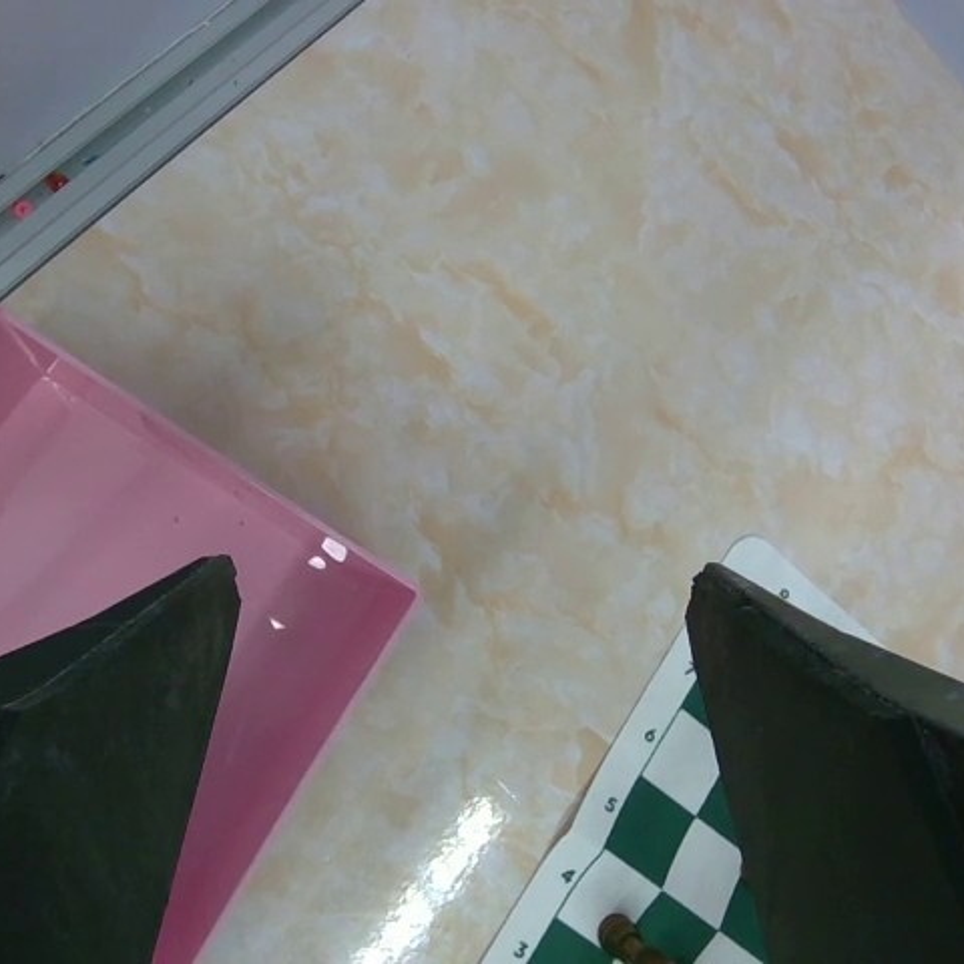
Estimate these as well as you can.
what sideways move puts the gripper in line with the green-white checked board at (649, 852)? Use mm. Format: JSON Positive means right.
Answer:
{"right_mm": 90}
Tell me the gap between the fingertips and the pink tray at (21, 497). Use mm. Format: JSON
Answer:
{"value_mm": 223}
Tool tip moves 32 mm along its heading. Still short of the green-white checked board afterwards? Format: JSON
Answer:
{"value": false}
